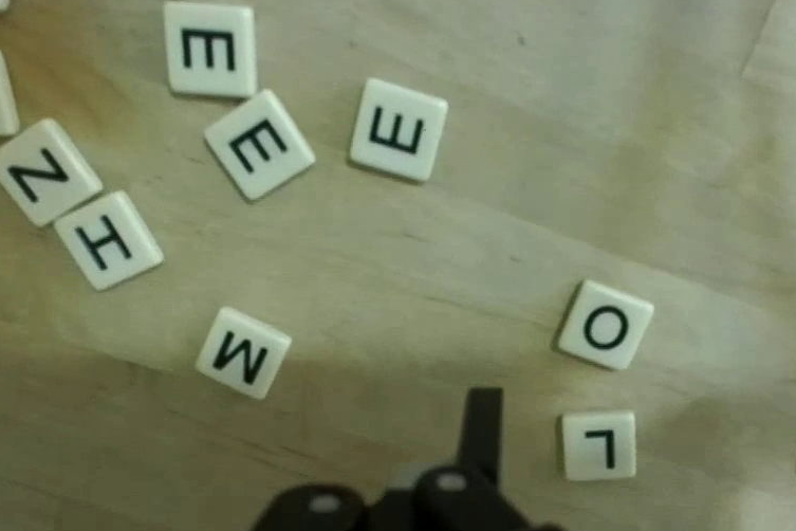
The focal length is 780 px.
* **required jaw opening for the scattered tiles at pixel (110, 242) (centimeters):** 2.0
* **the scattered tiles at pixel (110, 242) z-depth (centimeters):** 18.3
